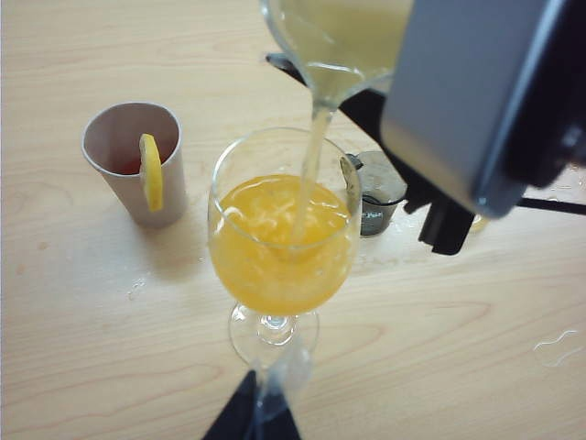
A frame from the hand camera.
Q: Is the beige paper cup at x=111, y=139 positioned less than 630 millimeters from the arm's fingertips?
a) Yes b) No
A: a
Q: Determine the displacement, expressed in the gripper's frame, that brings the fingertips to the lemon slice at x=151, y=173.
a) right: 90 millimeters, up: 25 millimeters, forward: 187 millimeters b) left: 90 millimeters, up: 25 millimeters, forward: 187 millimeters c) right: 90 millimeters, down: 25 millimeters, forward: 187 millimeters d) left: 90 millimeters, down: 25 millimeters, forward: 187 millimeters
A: d
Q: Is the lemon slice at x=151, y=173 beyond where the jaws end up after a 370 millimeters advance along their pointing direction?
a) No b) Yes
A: a
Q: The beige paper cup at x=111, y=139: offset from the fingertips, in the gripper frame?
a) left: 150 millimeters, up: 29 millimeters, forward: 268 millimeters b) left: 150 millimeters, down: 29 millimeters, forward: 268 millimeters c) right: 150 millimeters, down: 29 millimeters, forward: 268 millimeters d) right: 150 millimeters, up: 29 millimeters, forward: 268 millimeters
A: b
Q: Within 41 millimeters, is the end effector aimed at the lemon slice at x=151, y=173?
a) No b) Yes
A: a
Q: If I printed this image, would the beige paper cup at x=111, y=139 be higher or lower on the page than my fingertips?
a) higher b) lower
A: a
